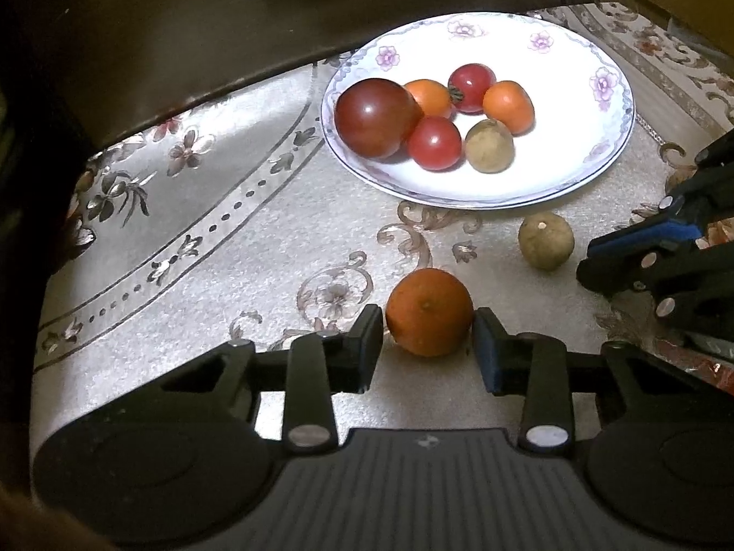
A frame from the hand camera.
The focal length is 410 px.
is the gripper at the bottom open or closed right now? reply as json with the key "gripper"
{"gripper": "open"}

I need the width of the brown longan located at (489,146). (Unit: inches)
1.0

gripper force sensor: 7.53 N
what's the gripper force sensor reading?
the gripper force sensor reads 7.53 N.

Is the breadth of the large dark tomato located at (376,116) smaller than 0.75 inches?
No

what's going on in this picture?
a black gripper has its jaws on either side of an orange fruit on a patterned tablecloth, with a plate of small round produce behind it and another black gripper at the right.

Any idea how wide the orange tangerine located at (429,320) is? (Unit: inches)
1.3

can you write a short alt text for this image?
black robot gripper around an orange fruit in front of a floral plate of small round produce.

